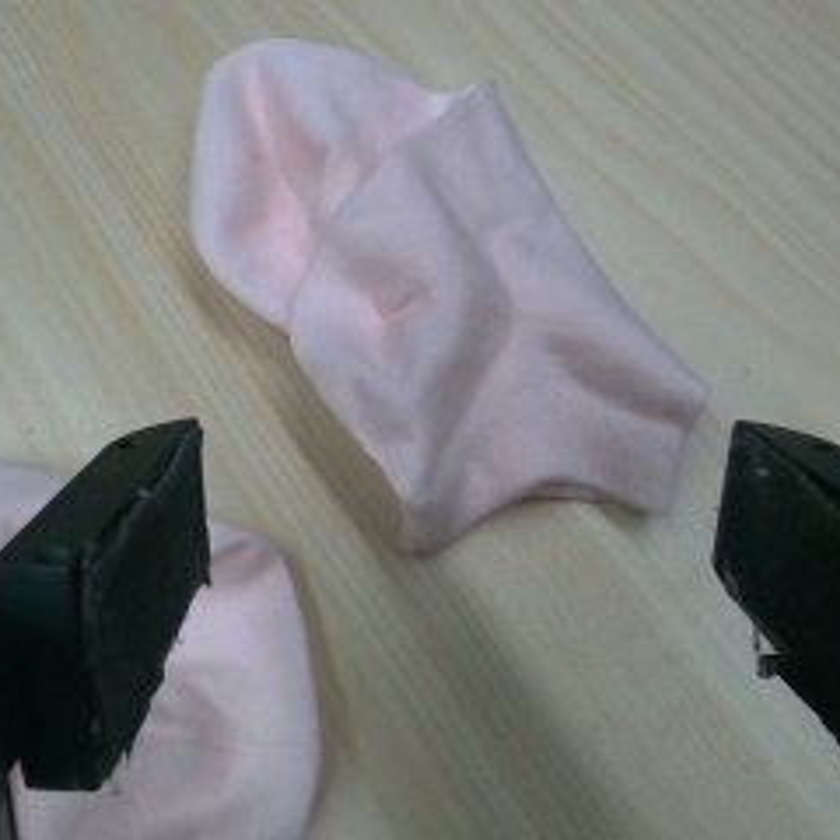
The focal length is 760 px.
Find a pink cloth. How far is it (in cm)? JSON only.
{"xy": [376, 222], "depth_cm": 15.7}
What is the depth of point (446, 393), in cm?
14.8
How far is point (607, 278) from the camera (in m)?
0.182
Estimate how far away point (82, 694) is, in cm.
6.6
